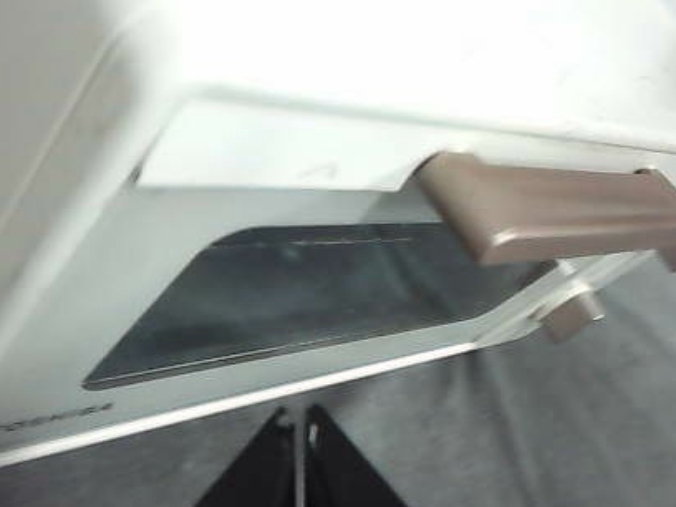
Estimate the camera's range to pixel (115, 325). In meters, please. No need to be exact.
0.19 meters.
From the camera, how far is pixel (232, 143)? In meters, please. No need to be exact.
0.13 meters.
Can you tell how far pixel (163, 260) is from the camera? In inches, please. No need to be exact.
7 inches.
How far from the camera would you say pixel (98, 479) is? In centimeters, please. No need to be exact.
29 centimeters.
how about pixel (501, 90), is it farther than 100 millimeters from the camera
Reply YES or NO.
YES.
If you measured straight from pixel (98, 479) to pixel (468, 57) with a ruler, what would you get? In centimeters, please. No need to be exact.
21 centimeters.
